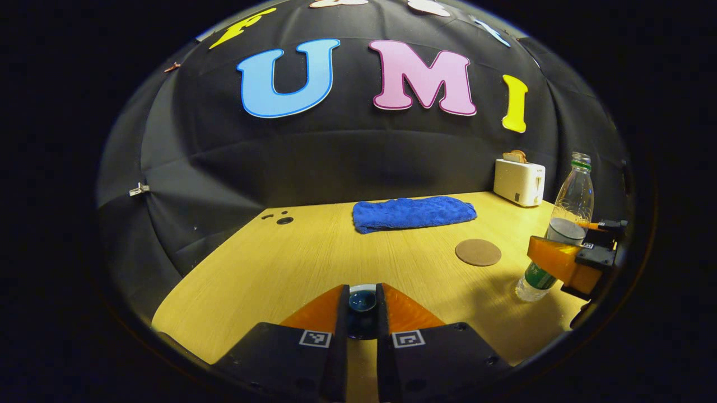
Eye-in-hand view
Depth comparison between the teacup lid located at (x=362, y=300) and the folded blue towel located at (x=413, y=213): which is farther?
The folded blue towel
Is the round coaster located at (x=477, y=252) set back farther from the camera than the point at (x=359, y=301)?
Yes
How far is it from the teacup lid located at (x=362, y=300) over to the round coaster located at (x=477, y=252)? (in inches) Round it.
11 in
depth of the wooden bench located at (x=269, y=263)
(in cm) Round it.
31 cm
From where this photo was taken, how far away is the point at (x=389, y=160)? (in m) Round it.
0.53 m
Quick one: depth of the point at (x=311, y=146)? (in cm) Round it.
49 cm
